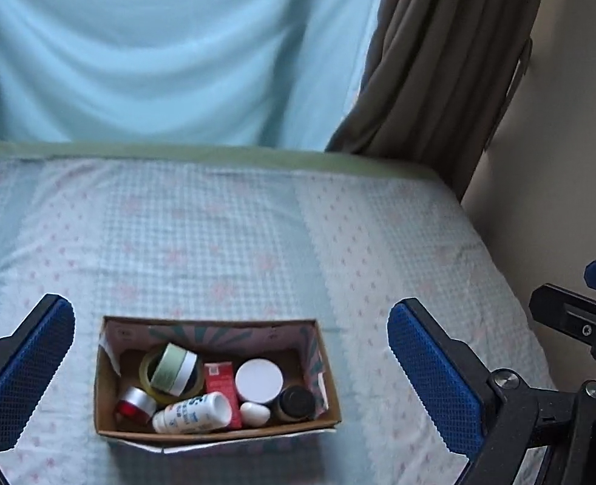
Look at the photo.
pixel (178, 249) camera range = 0.675 meters
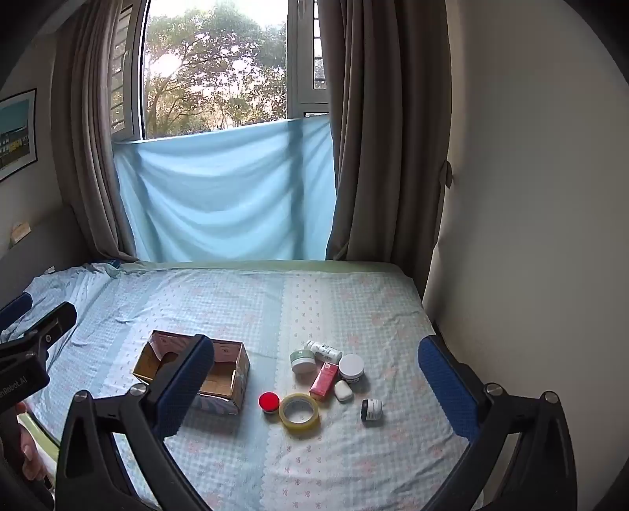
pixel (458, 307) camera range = 0.796 meters
